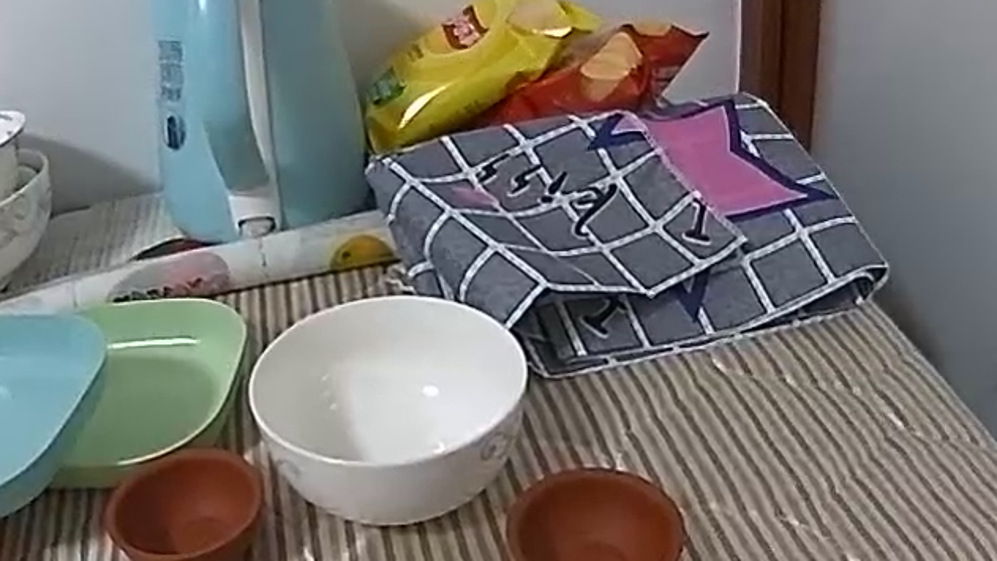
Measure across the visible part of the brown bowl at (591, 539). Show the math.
Physical span ≈ 7.1 cm
Edge pixels: (507, 541), (684, 541)
Span in pixels = 684 − 507 = 177 px
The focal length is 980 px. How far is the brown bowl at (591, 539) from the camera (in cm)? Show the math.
Depth = focal length × physical span / span in pixels = 980 × 7.1 / 177 = 39.3 cm
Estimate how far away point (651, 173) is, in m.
0.569
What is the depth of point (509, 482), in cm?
45.1
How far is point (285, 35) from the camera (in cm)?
56.4
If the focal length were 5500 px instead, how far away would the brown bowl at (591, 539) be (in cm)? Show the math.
Depth = focal length × physical span / span in pixels = 5500 × 7.1 / 177 = 220.6 cm
